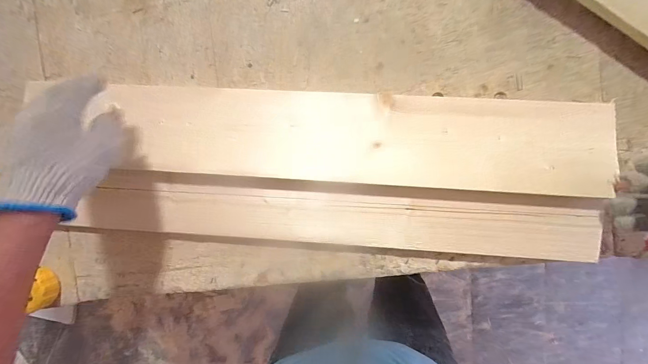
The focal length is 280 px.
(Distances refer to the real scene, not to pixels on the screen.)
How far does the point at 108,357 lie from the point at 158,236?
1543 millimetres

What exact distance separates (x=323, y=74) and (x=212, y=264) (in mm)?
330

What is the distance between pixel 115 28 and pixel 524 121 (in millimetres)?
590

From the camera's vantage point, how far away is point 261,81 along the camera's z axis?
1.354ft

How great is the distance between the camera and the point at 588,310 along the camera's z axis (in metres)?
1.046

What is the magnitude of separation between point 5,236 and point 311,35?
40.2cm

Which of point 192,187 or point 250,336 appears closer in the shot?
point 192,187

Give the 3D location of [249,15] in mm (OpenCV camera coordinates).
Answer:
(-108, -242, 409)

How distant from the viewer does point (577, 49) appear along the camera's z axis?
377 mm

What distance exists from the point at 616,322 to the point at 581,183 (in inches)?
43.92

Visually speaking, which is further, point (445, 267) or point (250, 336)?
point (250, 336)

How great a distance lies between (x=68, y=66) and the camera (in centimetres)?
42.9

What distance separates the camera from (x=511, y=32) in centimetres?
38.1

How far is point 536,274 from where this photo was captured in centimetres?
115.9

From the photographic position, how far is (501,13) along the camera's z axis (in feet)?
1.251

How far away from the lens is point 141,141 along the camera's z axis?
39.9 cm

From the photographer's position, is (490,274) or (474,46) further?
(490,274)

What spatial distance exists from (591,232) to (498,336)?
0.960m

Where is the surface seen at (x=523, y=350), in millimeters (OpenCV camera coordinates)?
(817, 692, 1154)

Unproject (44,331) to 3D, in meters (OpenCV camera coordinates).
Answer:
(-1.382, 0.743, 1.395)

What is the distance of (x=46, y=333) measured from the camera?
140.7cm
